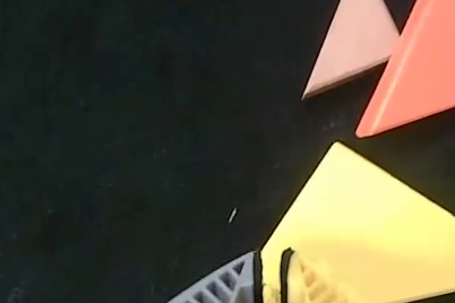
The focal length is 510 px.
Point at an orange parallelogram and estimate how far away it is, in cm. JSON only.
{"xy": [436, 51], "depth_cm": 15.0}
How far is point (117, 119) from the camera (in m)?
0.155
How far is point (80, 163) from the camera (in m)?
0.153
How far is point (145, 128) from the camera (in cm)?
15.5
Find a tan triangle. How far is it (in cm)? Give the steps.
Position in the image: (350, 27)
Edges: (329, 25), (393, 49)
Apparent size = √((393 − 329)² + (49 − 25)²) = 68 px
Real size ≈ 2.0 cm
Distance from the camera = focal length × real size ÷ apparent size = 510 × 2.0 ÷ 68 = 15.0 cm
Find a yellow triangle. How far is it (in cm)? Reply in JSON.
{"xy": [391, 232], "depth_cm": 13.3}
